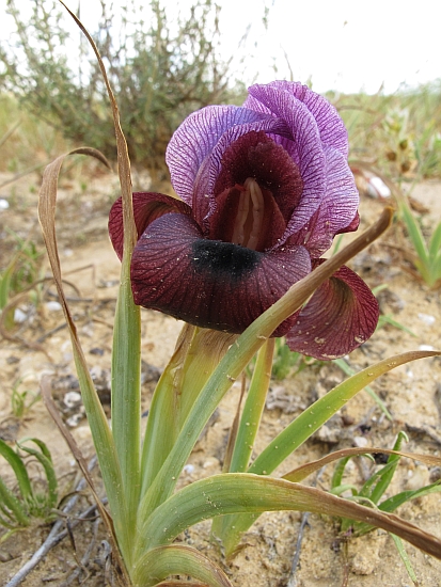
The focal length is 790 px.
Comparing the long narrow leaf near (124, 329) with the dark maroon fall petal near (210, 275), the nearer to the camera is the dark maroon fall petal.
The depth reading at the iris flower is 26.7 cm.
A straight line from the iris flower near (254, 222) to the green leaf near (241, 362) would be 4.8 cm long.
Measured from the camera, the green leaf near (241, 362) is 25.7 cm away.
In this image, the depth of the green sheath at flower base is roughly 29.1 cm.
